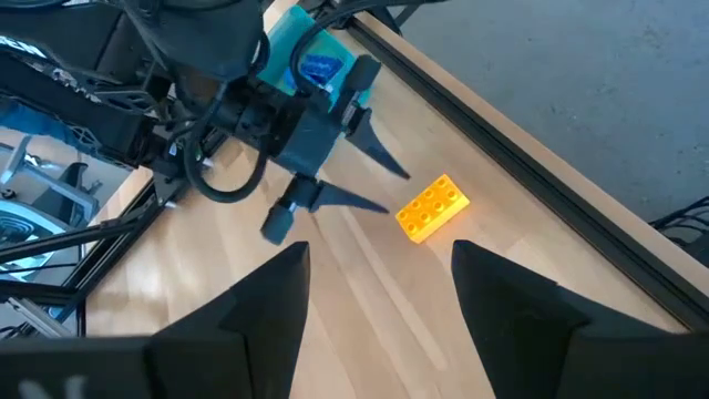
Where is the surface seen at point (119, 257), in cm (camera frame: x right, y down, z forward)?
(-45.8, 11.3, 69.4)

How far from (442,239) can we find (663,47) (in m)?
1.129

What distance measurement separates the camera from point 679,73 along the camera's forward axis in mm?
967

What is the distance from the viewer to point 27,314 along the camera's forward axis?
2.123 ft

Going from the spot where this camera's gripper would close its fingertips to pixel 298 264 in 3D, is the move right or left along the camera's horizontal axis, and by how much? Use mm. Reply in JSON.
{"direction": "left", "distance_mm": 24}

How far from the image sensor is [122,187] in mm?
788

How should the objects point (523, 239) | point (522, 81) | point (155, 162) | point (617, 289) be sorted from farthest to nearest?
1. point (522, 81)
2. point (155, 162)
3. point (523, 239)
4. point (617, 289)

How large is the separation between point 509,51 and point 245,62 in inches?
50.51

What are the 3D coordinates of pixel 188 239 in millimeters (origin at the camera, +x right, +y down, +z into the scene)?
(-270, 66, 584)

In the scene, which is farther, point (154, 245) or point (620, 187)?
point (620, 187)

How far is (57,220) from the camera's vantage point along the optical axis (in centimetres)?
179.0

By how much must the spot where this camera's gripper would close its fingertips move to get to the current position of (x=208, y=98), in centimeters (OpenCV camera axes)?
(-12.3, -9.6, 16.8)

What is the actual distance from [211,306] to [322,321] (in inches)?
13.41

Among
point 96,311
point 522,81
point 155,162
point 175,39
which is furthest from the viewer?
point 522,81

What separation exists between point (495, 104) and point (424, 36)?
1.665 feet

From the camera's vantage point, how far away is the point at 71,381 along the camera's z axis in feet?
0.123

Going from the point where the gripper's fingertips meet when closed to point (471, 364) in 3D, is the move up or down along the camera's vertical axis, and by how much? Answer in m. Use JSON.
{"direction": "down", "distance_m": 0.117}

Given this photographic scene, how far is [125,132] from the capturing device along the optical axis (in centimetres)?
52.8

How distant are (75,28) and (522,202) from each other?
39.1 cm

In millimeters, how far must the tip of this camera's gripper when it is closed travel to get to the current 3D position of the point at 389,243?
271

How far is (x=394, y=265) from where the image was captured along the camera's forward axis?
0.365m

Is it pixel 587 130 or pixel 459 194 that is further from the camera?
pixel 587 130

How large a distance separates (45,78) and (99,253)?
0.406 m

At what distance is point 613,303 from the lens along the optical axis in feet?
0.846

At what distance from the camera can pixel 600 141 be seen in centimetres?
101.9

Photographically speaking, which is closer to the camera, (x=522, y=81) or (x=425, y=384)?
(x=425, y=384)

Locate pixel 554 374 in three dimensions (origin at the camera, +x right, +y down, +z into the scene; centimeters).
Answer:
(3.6, 3.2, 6.5)
